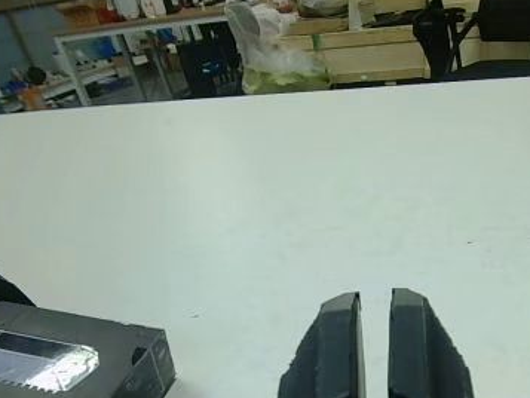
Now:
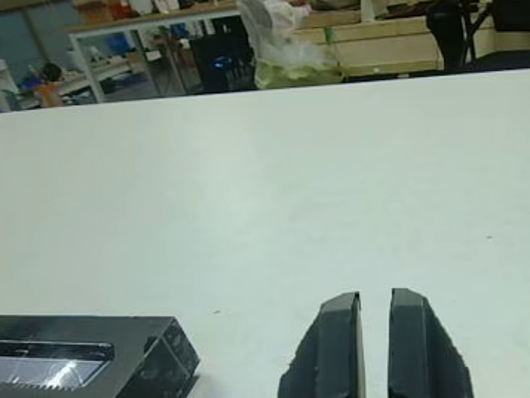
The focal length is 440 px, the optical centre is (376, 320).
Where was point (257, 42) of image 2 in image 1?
[245, 48]
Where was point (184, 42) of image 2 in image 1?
[171, 47]
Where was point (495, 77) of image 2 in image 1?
[481, 85]
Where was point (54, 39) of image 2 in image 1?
[38, 42]
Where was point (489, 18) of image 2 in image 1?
[474, 28]
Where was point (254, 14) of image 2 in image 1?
[241, 20]
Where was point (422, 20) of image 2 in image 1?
[409, 28]
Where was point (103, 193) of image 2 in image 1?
[83, 197]
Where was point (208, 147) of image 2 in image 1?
[192, 151]
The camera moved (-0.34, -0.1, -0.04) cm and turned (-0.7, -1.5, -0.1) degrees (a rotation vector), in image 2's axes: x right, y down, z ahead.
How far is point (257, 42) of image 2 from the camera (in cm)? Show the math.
In image 1: (245, 48)
Lens distortion: small
Without the rotation = (245, 48) rotated by (0.7, 1.5, 0.1) degrees = (257, 42)
Disparity in x = 257 - 257 = 0 px, too small to triangulate
Estimated depth ≈ 228.4 cm
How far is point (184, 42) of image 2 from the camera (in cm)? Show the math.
In image 1: (171, 47)
Lens distortion: small
Without the rotation = (171, 47) rotated by (0.7, 1.5, 0.1) degrees = (184, 42)
Disparity in x = 184 - 184 = 0 px, too small to triangulate
Estimated depth ≈ 350.2 cm
